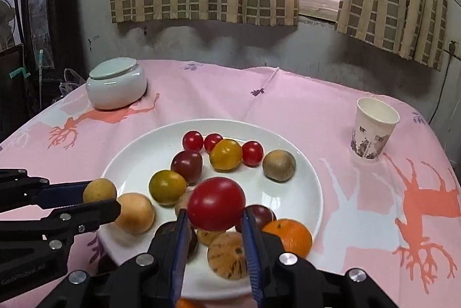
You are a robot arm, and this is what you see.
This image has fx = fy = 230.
The brownish round fruit at (279, 165) has a width of 43 millimetres.
By my estimate, the speckled tan fruit at (227, 255) is 176 millimetres from the camera.
Of the pale orange fruit at (135, 213) and the dark red tomato at (187, 166), the one in front from the camera's view is the pale orange fruit.
Measured from the camera, the brownish round fruit at (279, 165) is 272 millimetres away.
The Euclidean distance from the pale orange fruit at (135, 213) to the paper cup at (373, 133) measures 317 millimetres.
When the pink tablecloth at (296, 107) and the yellow-green tomato at (168, 187) are compared by distance to the camera, the closer is the yellow-green tomato.
Of the paper cup at (373, 133) and the white lidded bowl at (116, 88), nearest the camera position is the paper cup.
